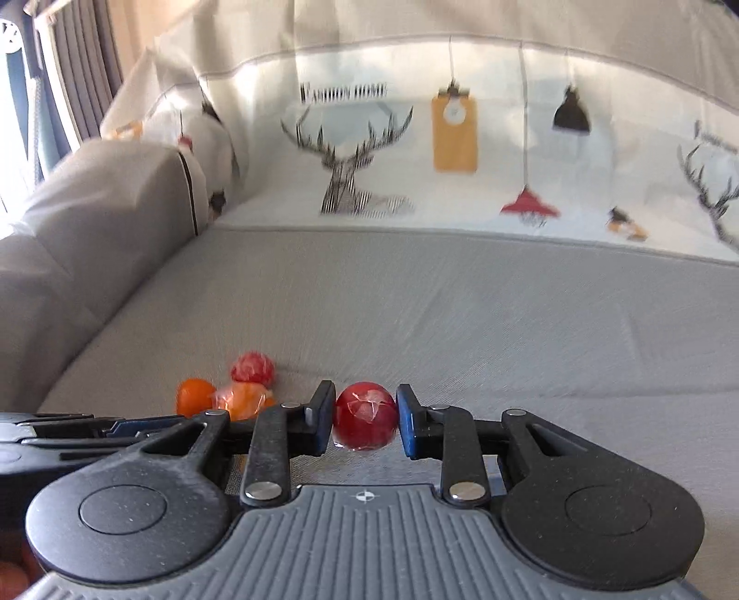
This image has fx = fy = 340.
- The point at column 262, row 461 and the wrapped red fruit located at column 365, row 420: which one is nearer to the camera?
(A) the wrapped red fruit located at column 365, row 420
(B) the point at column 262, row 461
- B
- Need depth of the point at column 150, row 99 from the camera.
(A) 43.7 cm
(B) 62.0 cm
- A
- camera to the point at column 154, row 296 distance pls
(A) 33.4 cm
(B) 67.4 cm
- A
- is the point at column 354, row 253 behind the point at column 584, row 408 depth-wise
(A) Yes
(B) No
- A
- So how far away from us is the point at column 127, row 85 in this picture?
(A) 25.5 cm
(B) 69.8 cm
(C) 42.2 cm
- C
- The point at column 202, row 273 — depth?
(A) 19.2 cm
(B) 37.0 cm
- B
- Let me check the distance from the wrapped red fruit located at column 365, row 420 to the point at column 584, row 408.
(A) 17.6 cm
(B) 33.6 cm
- A
